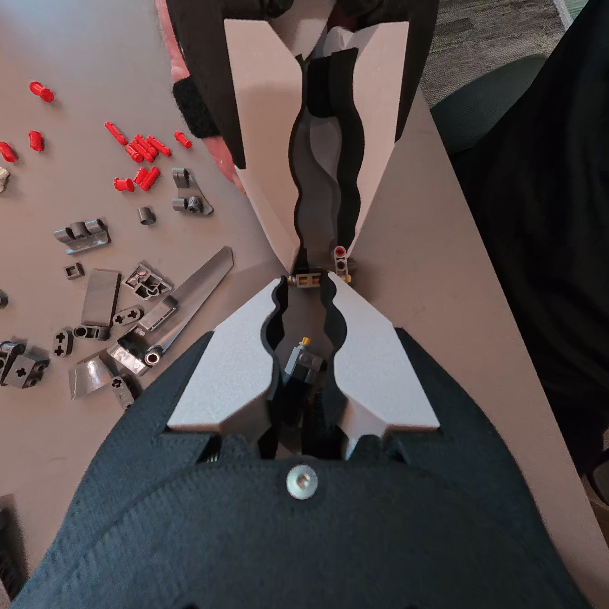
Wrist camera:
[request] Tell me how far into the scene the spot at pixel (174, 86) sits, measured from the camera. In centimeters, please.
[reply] Approximately 10.0 centimeters.
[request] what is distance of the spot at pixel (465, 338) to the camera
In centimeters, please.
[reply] Approximately 17.5 centimeters.
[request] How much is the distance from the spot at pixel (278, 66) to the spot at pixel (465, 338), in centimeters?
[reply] Approximately 18.1 centimeters.
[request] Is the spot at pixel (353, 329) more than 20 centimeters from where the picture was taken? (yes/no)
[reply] No.
